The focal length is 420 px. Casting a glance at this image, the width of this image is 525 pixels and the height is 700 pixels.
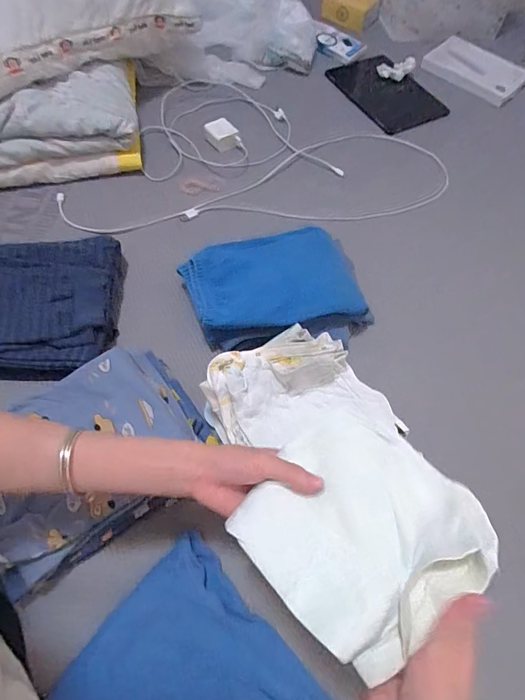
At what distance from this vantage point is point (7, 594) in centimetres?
43.0

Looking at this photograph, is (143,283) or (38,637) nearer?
(38,637)

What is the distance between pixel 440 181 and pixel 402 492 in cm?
69.8

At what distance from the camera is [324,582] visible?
0.309 meters

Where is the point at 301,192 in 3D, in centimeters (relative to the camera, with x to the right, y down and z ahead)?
(7.4, -29.6, 78.3)

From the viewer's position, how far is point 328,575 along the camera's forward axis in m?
0.311

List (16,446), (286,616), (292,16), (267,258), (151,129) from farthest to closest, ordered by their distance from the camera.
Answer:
1. (292,16)
2. (151,129)
3. (267,258)
4. (286,616)
5. (16,446)

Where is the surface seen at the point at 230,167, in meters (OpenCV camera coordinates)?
(-0.062, -0.356, 0.810)

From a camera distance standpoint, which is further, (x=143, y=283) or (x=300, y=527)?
(x=143, y=283)

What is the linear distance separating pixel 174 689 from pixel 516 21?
4.968ft

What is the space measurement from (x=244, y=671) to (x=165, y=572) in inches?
4.74

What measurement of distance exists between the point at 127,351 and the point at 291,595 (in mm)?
341

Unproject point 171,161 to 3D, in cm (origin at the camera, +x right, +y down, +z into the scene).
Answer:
(-17.9, -36.9, 81.3)

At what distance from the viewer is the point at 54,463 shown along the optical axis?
13.41 inches

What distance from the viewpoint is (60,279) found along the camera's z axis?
58.5cm

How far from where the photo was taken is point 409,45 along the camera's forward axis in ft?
3.304

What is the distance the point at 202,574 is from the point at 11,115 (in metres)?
0.730

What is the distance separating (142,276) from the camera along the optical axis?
0.703m

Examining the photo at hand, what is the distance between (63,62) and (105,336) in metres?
0.491

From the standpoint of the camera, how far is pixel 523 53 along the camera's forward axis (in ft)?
3.537

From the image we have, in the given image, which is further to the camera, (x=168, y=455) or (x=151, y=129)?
(x=151, y=129)

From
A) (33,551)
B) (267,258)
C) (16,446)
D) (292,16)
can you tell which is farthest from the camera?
(292,16)

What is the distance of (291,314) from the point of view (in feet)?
1.883
